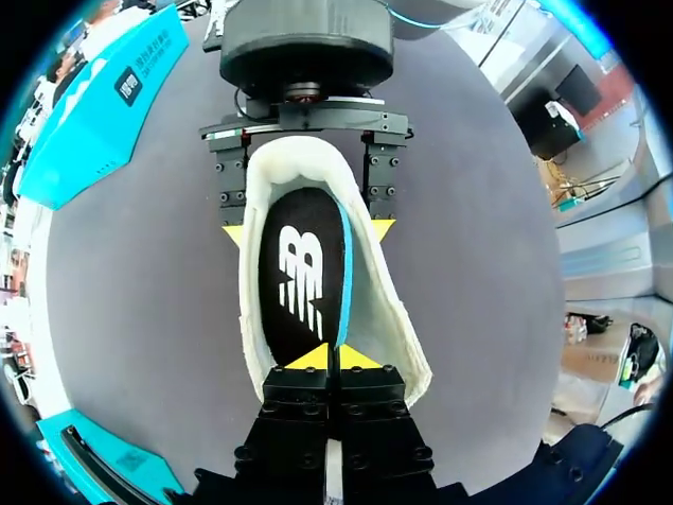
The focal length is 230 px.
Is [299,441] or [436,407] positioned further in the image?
[436,407]

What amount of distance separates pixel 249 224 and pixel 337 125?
72 millimetres

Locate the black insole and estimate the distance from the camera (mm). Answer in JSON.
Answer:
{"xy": [300, 286], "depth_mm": 115}

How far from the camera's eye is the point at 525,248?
8.71 inches

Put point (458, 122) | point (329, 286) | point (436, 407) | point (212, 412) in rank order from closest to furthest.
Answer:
point (329, 286)
point (212, 412)
point (436, 407)
point (458, 122)

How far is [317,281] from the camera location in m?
0.11

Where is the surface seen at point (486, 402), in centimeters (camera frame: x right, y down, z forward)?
(18.9, 18.5, 18.4)

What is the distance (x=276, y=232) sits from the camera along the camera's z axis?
0.392 ft

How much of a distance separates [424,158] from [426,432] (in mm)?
308

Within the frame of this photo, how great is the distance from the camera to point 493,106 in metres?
0.27

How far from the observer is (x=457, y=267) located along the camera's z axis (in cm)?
20.6

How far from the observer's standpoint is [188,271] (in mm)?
181

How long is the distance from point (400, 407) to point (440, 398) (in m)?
0.18

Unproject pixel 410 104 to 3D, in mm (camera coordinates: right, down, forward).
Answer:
(98, -196, 238)

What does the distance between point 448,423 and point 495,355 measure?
97 mm

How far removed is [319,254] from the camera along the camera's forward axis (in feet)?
0.37

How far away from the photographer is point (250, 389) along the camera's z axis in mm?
168

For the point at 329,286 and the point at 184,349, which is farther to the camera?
the point at 184,349
